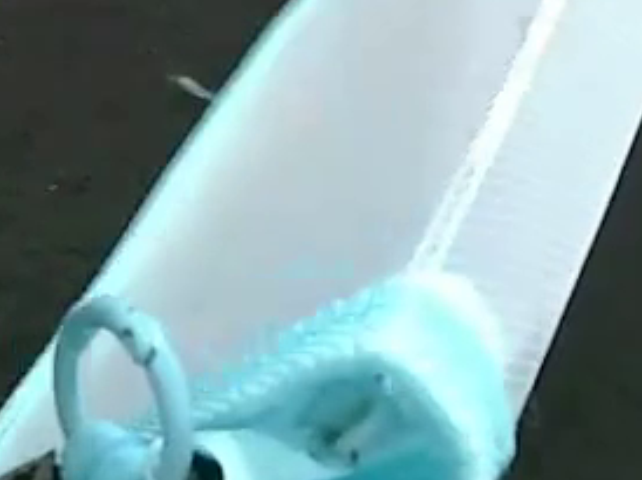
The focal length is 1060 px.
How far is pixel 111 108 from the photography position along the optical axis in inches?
10.44

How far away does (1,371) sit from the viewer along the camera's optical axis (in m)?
0.216

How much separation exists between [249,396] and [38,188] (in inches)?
5.55

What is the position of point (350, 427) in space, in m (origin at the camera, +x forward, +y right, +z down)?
(0.117, 0.003, 0.021)

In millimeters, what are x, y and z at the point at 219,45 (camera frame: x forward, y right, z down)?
(293, -28, -53)

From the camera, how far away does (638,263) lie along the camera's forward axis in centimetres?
31.3

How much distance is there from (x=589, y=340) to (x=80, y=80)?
0.484ft

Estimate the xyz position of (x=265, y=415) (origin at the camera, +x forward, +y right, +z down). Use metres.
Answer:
(0.118, -0.006, 0.020)

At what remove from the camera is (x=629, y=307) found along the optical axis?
11.84 inches

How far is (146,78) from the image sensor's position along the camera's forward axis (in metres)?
0.276

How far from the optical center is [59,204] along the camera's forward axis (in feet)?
0.800

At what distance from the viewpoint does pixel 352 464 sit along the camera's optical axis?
117 mm

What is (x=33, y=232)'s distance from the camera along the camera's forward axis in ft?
0.777

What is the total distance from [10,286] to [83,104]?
56 millimetres

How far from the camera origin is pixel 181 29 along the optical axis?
11.44 inches
